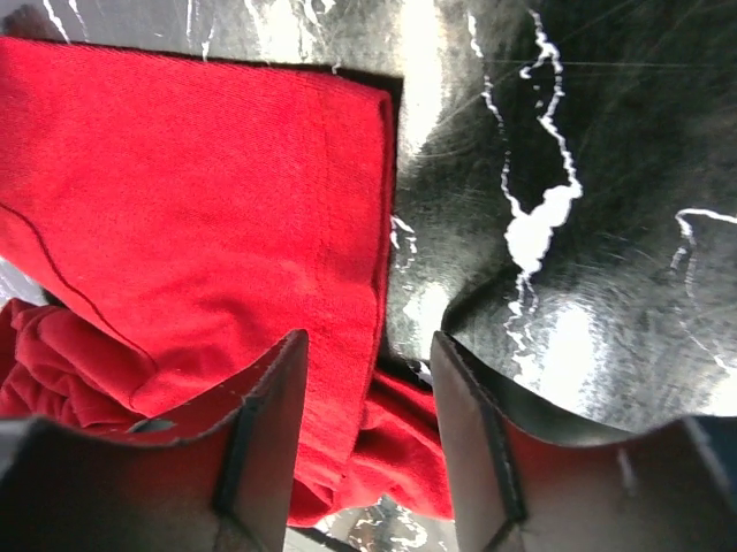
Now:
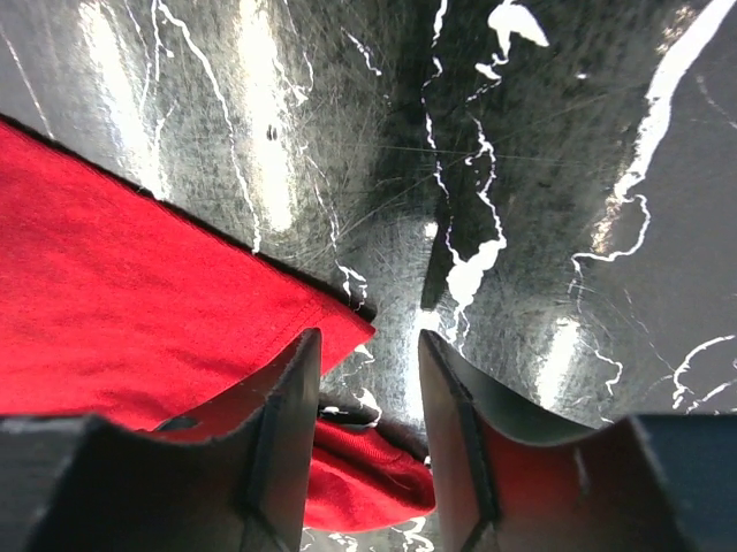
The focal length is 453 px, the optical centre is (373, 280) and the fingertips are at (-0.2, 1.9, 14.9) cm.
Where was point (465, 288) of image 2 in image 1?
[530, 249]
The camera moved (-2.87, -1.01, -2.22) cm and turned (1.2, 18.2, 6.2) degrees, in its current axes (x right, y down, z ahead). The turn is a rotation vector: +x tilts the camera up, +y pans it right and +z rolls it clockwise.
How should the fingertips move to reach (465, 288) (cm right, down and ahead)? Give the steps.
Match in image 1: (530, 249)
Lens distortion: small
Corrected for the turn = (530, 249) rotated by (-1.2, -18.2, -6.2) degrees = (377, 252)
Disparity in x = 377 - 465 = -88 px
Pixels from centre = 377 - 373 = 4 px
Depth = (focal length × move right - pixels from centre × move ahead) / disparity = (453 × (-2.87) - 4 × (-2.22)) / (-88) = (-1300.11 - (-8.88)) / (-88) = -1291.23 / (-88) = 14.7 cm
Right of the camera = (x - centre x) × depth / focal length = (465 - 373) × 14.7 / 453 = 3.0 cm
Down from the camera = (y - centre y) × depth / focal length = (288 - 280) × 14.7 / 453 = 0.3 cm
Offset = (right, down, depth) - fingertips = (3.0, 0.3, 14.7) - (-0.2, 1.9, 14.9) = (3.2, -1.6, -0.2) cm
Between the fingers? maybe
